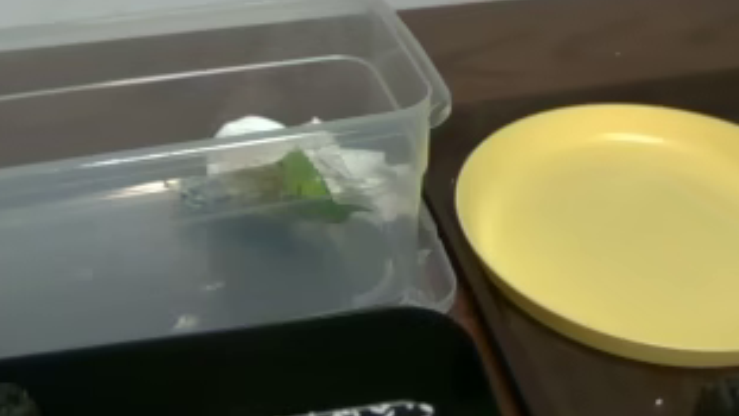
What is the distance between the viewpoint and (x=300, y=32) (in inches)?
14.55

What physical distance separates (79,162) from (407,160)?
0.117 metres

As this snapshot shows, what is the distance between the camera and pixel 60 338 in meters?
0.300

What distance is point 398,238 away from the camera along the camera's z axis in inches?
12.72

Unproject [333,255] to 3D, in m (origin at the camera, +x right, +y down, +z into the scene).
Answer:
(-0.015, 0.019, 0.315)

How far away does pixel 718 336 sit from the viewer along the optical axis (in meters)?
0.316

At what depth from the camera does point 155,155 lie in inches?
10.26

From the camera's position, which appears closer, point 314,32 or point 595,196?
point 314,32

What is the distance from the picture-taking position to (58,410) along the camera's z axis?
0.903 feet

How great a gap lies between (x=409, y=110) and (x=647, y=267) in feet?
0.486

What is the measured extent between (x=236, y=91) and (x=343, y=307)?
12.5cm

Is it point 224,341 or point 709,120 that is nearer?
point 224,341

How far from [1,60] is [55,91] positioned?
0.090ft

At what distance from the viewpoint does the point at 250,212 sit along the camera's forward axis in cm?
28.5

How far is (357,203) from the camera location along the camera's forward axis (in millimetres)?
301

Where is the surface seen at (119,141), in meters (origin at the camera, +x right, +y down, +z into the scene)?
(-0.126, -0.034, 0.386)

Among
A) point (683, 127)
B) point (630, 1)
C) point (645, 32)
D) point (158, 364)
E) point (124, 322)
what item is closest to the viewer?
point (158, 364)

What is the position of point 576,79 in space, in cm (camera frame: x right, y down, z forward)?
(13.6, -8.5, 50.7)

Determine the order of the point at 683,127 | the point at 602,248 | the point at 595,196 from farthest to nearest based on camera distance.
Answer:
1. the point at 683,127
2. the point at 595,196
3. the point at 602,248

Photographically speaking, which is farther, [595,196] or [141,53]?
[595,196]

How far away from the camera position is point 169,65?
0.370 m

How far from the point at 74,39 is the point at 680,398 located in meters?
0.302

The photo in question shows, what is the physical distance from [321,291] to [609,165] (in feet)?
0.598
